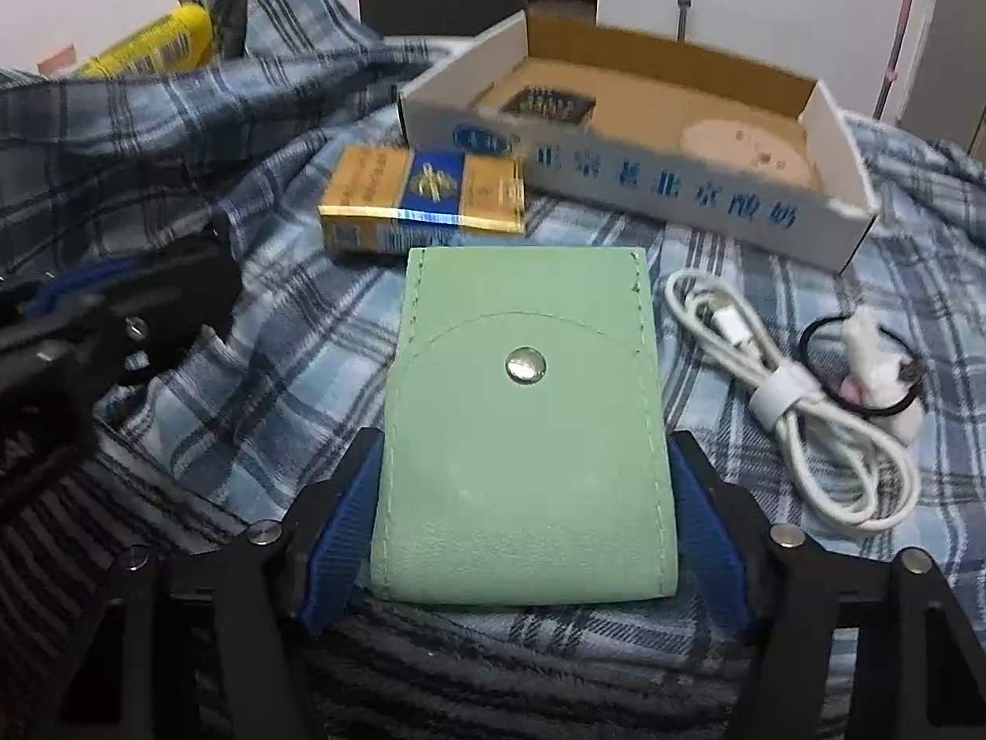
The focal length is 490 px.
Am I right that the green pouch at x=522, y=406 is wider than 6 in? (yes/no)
No.

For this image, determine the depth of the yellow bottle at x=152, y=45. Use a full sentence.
Looking through the camera, the yellow bottle at x=152, y=45 is about 0.192 m away.

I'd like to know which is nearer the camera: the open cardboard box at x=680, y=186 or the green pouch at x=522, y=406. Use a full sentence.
Comparing how far the open cardboard box at x=680, y=186 and the green pouch at x=522, y=406 are from the camera, the nearer is the green pouch.

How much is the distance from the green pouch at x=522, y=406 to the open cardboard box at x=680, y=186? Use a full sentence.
A string stretched from the green pouch at x=522, y=406 to the open cardboard box at x=680, y=186 would measure 0.141 m.

